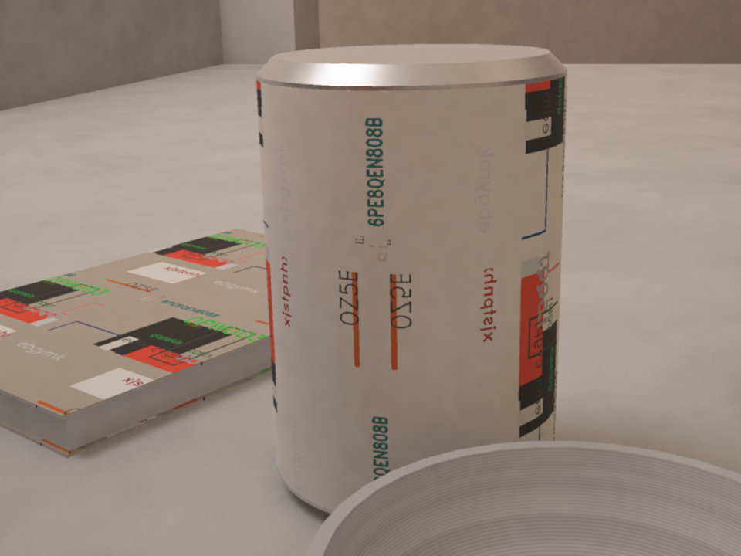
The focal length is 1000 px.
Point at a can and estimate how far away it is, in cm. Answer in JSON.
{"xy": [410, 254], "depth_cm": 21.6}
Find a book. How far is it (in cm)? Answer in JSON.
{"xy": [133, 340], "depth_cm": 33.6}
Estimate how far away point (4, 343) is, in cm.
33.6
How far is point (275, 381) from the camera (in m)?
0.251
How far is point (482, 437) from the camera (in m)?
0.231
